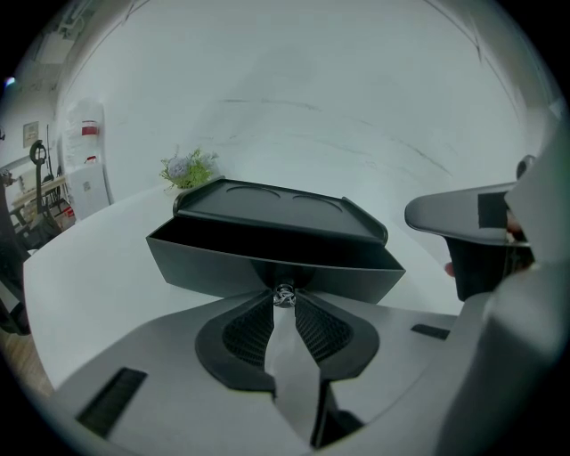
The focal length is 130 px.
<question>I need to know which of the small potted plant at (189, 166) and the small silver knob at (283, 293) is farther from the camera.</question>
<answer>the small potted plant</answer>
<question>Please report the distance between the lens and the spot at pixel (166, 252). In mm, please.</question>
<answer>94 millimetres</answer>
<question>How much farther away does the spot at pixel (199, 139) sit than the spot at pixel (289, 220)? In mm, please.</question>
<answer>259 millimetres</answer>
<question>I need to know if the spot at pixel (307, 185) is closer than 730 millimetres to the camera. Reply YES or NO.</question>
<answer>YES</answer>
<question>Figure out the depth difference between the spot at pixel (323, 123) and the closer spot at pixel (323, 207)
In mm, please.</question>
<answer>177 millimetres</answer>
<question>What's the distance to the spot at pixel (307, 285) from the camera position? In mm, please.</question>
<answer>106 millimetres</answer>
